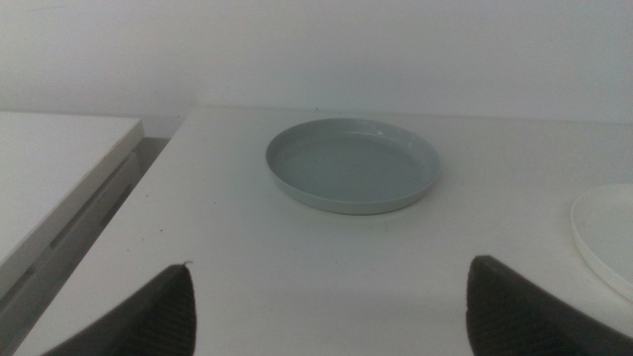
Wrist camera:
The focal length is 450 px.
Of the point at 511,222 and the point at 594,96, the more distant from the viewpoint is the point at 594,96.
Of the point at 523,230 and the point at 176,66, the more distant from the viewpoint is the point at 176,66.
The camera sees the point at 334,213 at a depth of 41.2 centimetres.
